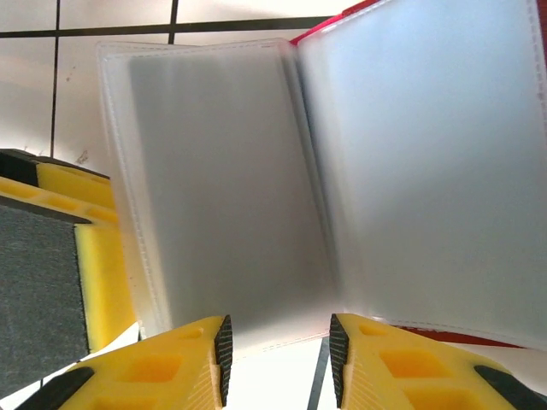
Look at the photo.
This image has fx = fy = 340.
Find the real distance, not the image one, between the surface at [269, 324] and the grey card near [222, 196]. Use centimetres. 4.6
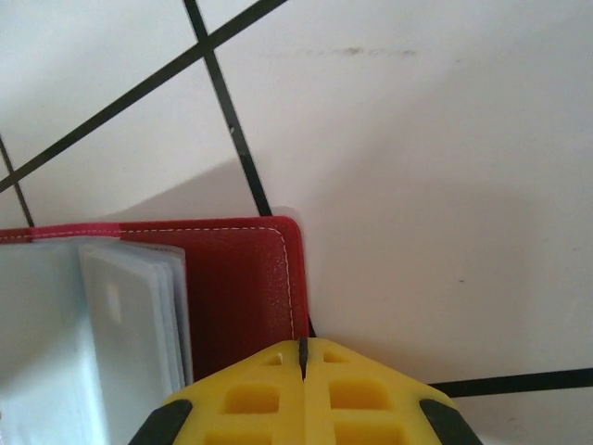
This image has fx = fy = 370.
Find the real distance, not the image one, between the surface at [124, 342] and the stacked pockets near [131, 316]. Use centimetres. 1.2
